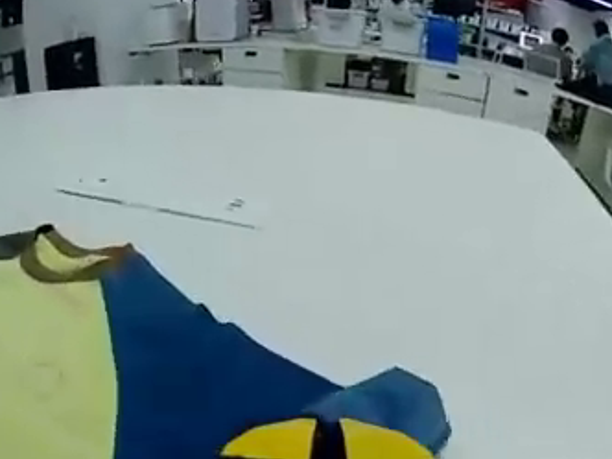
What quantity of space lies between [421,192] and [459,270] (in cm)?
14.6

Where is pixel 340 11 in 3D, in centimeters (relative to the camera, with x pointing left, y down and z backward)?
(-18.5, -123.9, -195.6)

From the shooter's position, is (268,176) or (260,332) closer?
(260,332)

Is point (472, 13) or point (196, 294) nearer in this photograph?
point (196, 294)

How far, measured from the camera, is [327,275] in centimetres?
30.9

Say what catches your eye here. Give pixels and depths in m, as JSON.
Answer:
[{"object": "blue sleeve", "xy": [211, 391], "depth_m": 0.206}]

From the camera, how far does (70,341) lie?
223mm

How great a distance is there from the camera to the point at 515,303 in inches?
11.12

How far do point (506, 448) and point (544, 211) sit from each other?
35.1cm

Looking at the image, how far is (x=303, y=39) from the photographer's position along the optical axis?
2.21 metres

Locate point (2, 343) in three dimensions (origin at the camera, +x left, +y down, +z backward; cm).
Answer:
(21.7, 8.0, -20.6)

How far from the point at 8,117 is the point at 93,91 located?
26.6 centimetres

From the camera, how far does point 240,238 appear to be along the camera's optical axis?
0.35 metres

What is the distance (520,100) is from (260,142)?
74.38 inches

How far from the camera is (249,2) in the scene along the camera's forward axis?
7.452 ft

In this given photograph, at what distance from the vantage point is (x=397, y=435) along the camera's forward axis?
90 millimetres

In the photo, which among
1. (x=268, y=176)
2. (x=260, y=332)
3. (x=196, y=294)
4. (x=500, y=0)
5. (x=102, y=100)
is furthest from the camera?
(x=500, y=0)

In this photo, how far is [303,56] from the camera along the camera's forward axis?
7.838 ft
